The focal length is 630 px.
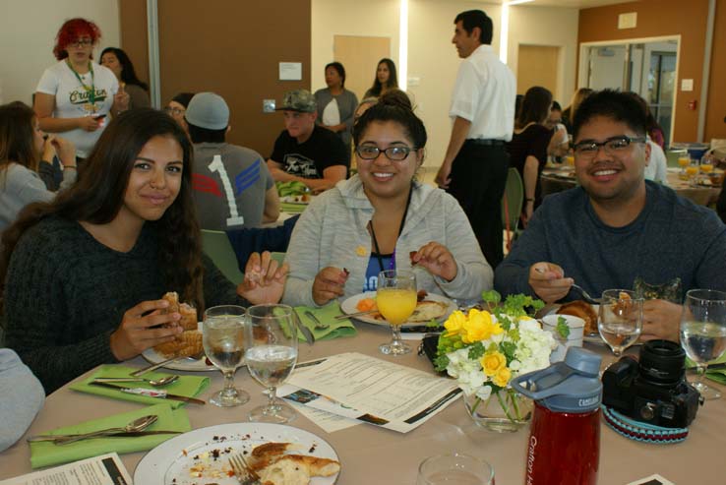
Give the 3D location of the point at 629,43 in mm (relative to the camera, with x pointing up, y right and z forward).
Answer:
(3844, 5147, 12281)

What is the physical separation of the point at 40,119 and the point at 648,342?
5.03 m

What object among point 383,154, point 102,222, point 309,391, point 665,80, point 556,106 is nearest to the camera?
point 309,391

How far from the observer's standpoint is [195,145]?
3.45 metres

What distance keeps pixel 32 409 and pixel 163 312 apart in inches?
14.3

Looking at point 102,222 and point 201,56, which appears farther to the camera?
point 201,56

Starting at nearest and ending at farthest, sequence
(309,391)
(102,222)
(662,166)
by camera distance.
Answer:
(309,391)
(102,222)
(662,166)

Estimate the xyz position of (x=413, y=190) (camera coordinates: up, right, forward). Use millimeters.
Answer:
(197, 192, 2402)

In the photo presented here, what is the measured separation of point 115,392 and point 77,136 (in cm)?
435

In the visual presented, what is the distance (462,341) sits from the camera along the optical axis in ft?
3.78

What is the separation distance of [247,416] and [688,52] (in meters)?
11.9

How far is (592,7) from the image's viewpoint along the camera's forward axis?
12992 millimetres

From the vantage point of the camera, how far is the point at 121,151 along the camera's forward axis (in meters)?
1.85

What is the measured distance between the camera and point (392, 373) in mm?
1472

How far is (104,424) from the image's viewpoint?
47.6 inches

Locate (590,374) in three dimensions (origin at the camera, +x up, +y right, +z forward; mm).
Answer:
(-179, 309, 861)

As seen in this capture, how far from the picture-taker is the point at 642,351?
3.92 feet

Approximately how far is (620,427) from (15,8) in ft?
23.4

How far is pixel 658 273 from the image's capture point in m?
2.03

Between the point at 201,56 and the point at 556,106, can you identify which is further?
the point at 556,106

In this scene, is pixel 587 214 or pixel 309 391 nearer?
pixel 309 391

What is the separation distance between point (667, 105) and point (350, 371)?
12643 millimetres

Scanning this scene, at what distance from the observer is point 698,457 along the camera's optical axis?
3.71ft
